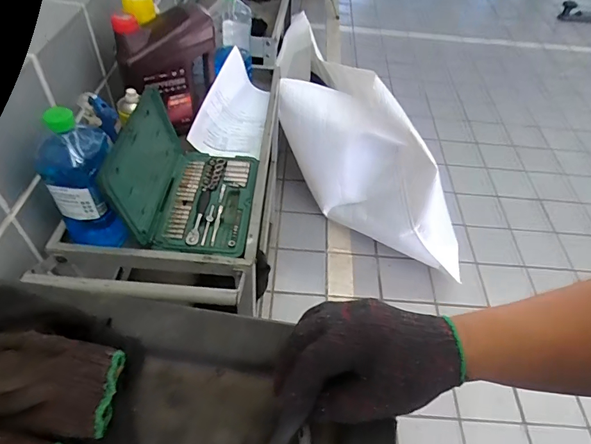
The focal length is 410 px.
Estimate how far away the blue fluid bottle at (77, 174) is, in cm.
69.0
